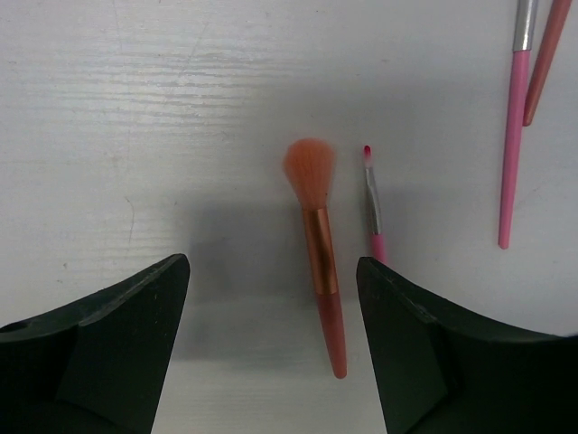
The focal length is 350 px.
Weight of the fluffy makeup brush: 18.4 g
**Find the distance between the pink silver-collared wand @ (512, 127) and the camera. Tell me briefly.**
The camera sees the pink silver-collared wand @ (512, 127) at a depth of 147 mm.

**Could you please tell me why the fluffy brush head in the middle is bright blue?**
The fluffy brush head is actually a coral or orange-brown colour, not blue.

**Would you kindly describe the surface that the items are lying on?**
They are lying on a pale, whitish surface with faint streaks and scratches.

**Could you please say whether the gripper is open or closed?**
The gripper is open, with a gap between its two dark fingers.

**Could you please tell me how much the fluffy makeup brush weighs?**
It weighs 18.4 g.

